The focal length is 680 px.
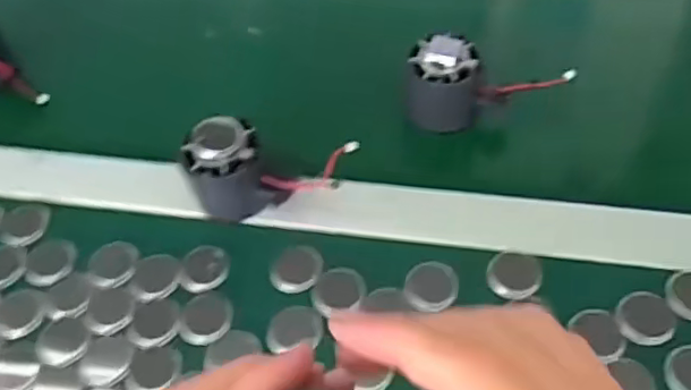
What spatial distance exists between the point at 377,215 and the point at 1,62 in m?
0.32

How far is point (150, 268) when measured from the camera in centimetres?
43.4

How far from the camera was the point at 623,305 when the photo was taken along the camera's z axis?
397 mm

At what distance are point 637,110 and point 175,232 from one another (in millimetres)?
958

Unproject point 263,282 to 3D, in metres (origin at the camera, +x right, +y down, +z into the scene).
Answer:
(-0.051, 0.055, 0.424)

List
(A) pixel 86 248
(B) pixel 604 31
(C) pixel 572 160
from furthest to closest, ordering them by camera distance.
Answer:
(C) pixel 572 160
(B) pixel 604 31
(A) pixel 86 248

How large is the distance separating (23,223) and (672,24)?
99.1 centimetres

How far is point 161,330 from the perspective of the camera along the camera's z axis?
0.41m

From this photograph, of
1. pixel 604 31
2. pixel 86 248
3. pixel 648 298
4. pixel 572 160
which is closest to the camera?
pixel 648 298

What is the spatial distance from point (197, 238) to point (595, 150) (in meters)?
0.98

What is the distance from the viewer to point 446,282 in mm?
414

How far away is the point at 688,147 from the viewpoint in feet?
3.74

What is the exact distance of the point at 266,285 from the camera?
0.42 meters

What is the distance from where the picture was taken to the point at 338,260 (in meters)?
0.43

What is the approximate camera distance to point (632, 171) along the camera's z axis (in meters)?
1.22

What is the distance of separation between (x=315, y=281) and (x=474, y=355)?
0.797 feet

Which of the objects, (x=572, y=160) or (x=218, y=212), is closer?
(x=218, y=212)

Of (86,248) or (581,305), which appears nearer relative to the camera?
(581,305)

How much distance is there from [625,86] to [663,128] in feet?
0.31

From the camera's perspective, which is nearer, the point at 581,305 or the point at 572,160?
the point at 581,305

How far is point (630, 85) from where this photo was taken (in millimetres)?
1151

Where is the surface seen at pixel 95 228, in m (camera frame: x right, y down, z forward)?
(-0.166, 0.022, 0.455)

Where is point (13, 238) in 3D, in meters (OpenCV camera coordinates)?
(-0.224, 0.029, 0.461)
